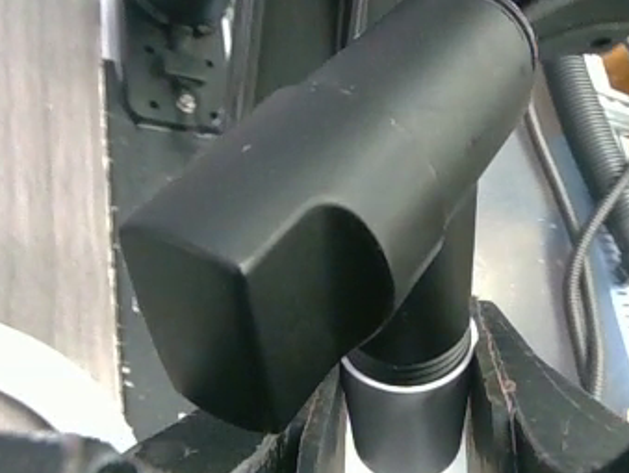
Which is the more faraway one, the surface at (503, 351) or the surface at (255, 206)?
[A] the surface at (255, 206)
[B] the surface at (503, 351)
B
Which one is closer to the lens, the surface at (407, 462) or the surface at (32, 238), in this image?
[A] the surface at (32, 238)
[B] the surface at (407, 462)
B
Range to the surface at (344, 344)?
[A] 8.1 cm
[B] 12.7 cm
A
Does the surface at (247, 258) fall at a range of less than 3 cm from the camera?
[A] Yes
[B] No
B
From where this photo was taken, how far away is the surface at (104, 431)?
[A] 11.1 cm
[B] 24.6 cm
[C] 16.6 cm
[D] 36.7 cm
D
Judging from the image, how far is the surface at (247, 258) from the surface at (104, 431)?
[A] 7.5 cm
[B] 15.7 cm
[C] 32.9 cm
C
